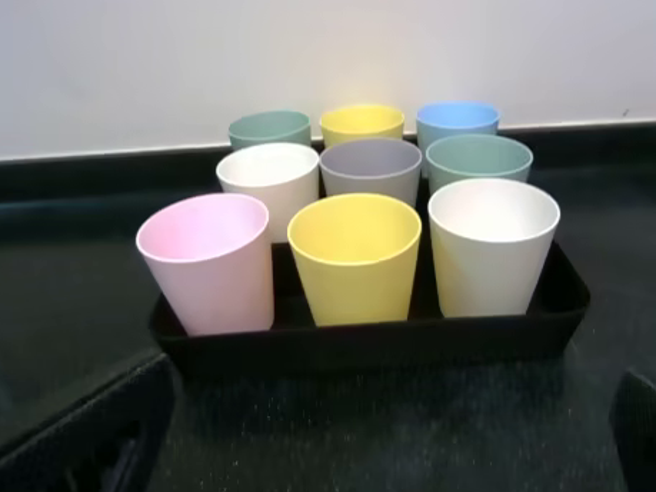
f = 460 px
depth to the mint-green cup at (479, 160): 35.3 cm
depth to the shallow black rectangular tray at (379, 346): 26.9 cm
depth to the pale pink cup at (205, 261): 25.1 cm
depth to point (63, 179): 52.2 cm
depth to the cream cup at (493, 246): 23.8 cm
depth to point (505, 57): 43.4 cm
